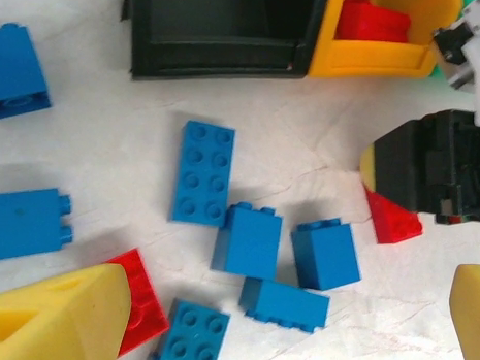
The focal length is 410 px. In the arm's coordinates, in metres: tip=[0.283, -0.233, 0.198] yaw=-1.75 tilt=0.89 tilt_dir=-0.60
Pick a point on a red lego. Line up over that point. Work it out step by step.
Red lego: at (147, 323)
Where the gripper would land: (154, 279)
Gap right in the image ≈ -0.005 m
Gap up in the image ≈ -0.022 m
Image right, in the arm's axes = (cos(yaw), sin(yaw)) = (cos(-1.75), sin(-1.75)) = (-0.178, -0.984)
Image up, in the arm's axes = (-sin(yaw), cos(yaw)) = (0.984, -0.178)
Move = gap right × image right + gap up × image up = -0.005 × (-0.178, -0.984) + (-0.022) × (0.984, -0.178) = (-0.021, 0.009) m
New position = tip + move = (0.283, -0.233) + (-0.021, 0.009) = (0.262, -0.224) m
Distance to move = √((-0.021)² + 0.009²) = 0.023 m
Lined up before moving (within 0.02 m)? 0.023 ≥ 0.02, so no
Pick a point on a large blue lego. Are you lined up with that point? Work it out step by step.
Large blue lego: at (206, 151)
Where the gripper would land: (154, 279)
Gap right in the image ≈ 0.021 m
Gap up in the image ≈ 0.077 m
Image right, in the arm's axes = (cos(yaw), sin(yaw)) = (cos(-1.75), sin(-1.75)) = (-0.178, -0.984)
Image up, in the arm's axes = (-sin(yaw), cos(yaw)) = (0.984, -0.178)
Move = gap right × image right + gap up × image up = 0.021 × (-0.178, -0.984) + 0.077 × (0.984, -0.178) = (0.072, -0.034) m
New position = tip + move = (0.283, -0.233) + (0.072, -0.034) = (0.355, -0.267) m
Distance to move = √(0.072² + (-0.034)²) = 0.080 m
Lined up (within 0.02 m)? 0.080 ≥ 0.02, so no
